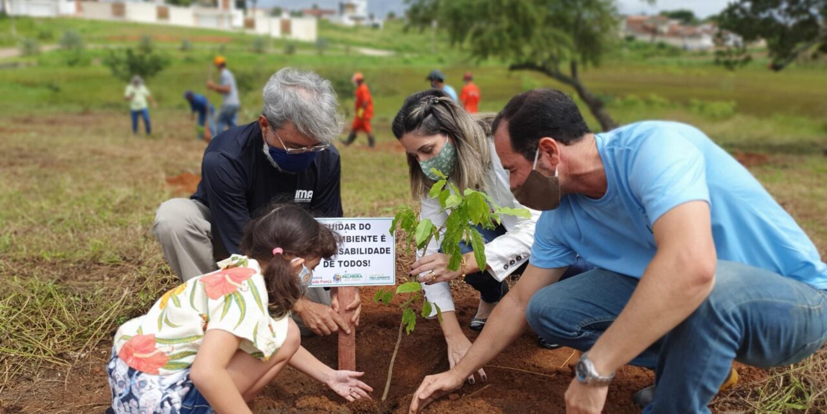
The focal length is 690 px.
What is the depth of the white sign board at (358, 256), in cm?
284.4
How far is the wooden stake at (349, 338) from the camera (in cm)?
293.6
